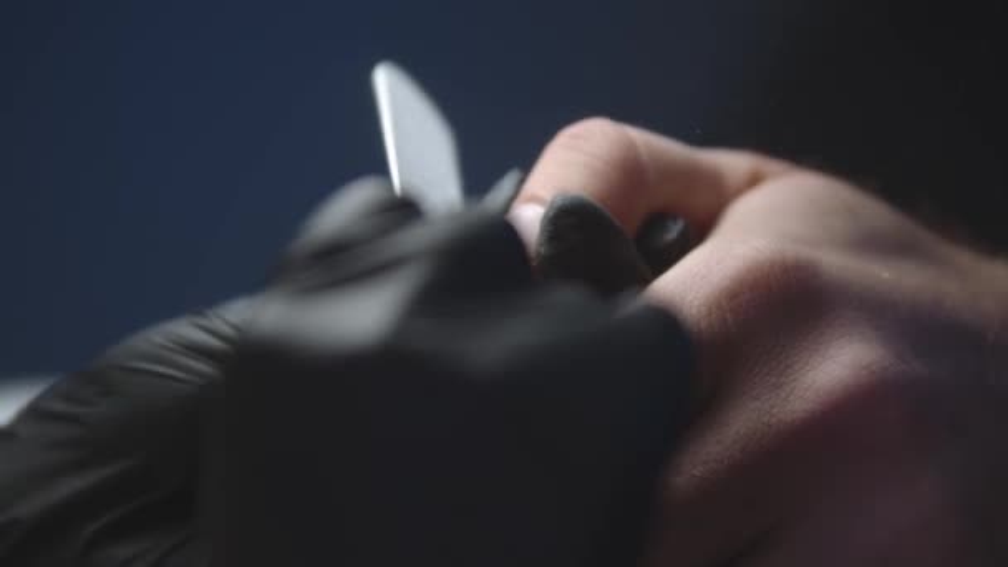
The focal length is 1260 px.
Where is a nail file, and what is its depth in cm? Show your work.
Pixel: (416, 143)
Edges: (383, 62), (446, 213)
Apparent span = √((446 - 383)² + (213 - 62)²) = 164 px
True span ≈ 3.8 cm
Depth = focal length × true span / apparent span = 1260 × 3.8 / 164 = 29.2 cm
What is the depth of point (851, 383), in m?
0.244
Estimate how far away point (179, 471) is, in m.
0.258
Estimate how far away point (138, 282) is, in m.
0.380
